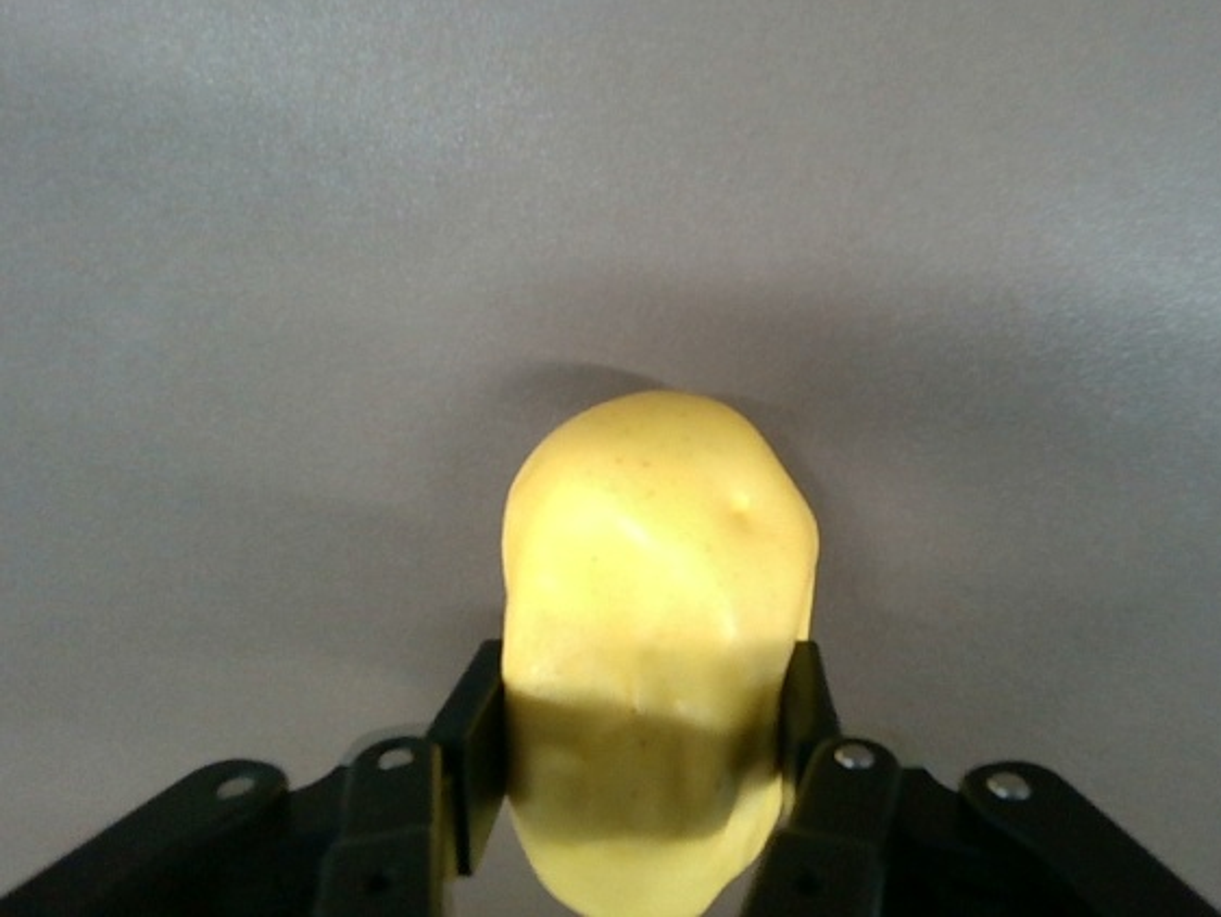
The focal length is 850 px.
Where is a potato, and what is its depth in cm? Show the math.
Position in the image: (659, 535)
Edges: (502, 654), (789, 654)
Size in the image = 789 - 502 = 287 px
True size ≈ 4.8 cm
Depth = focal length * true size / size in the image = 850 * 4.8 / 287 = 14.2 cm
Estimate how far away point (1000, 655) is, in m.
0.18
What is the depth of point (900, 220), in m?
0.17
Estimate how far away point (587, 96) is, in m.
0.16
